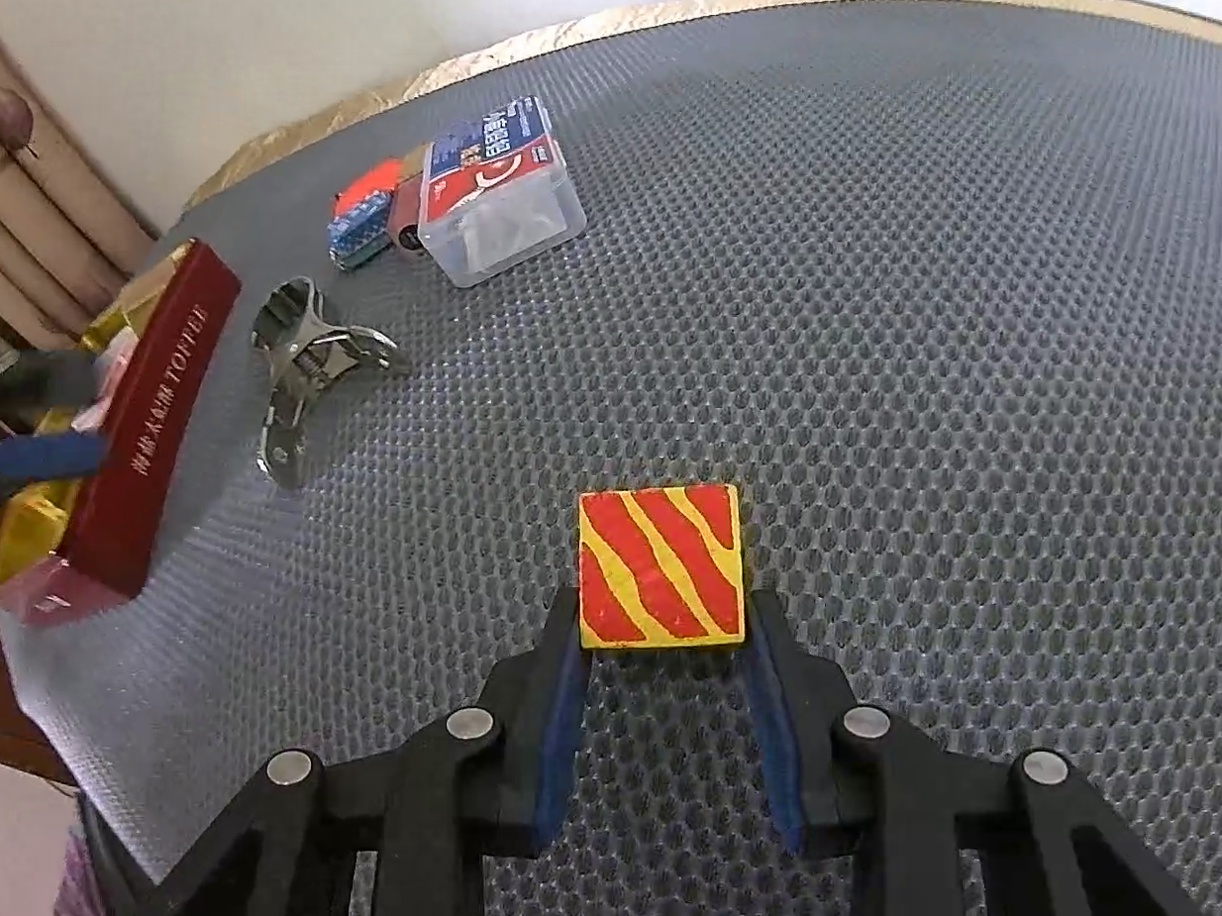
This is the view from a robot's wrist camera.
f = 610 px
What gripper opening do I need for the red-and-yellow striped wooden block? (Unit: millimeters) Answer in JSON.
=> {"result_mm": 32}
